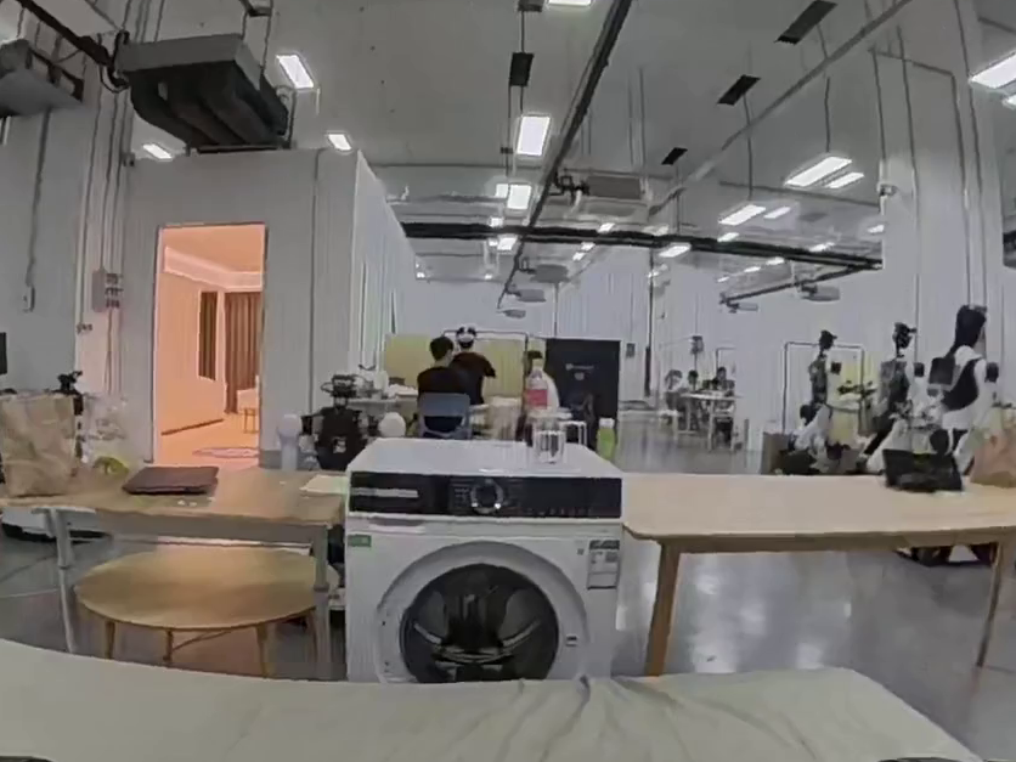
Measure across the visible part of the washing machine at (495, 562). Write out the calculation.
Physical size: about 57.0 cm
Edge pixels: (347, 558), (619, 566)
Size in pixels = sqrt((619 - 347)^2 + (566 - 558)^2) = 272 px
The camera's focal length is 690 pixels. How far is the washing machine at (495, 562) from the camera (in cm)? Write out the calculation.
Distance = focal length * physical size / size in pixels = 690 * 57.0 / 272 = 144.6 cm
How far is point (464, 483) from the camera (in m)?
1.394
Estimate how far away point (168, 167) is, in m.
5.970
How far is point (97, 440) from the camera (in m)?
1.769
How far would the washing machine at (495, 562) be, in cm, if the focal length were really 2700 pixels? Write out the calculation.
Distance = focal length * physical size / size in pixels = 2700 * 57.0 / 272 = 565.8 cm
